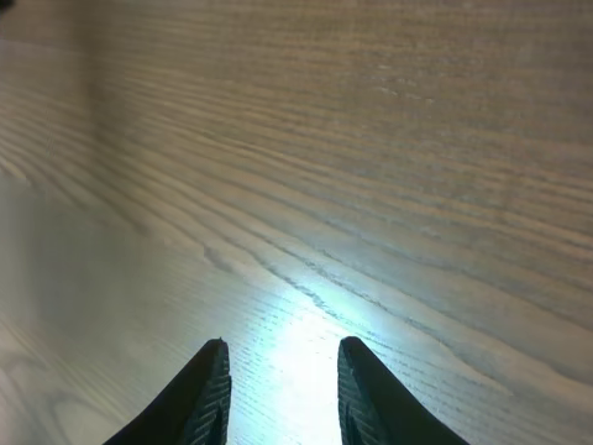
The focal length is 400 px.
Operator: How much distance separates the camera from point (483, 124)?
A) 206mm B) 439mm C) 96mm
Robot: A)
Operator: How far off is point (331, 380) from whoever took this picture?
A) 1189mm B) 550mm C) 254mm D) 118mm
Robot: C)
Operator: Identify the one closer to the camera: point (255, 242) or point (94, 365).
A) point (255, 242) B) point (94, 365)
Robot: A)
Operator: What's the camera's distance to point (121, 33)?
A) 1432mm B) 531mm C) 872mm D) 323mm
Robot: D)
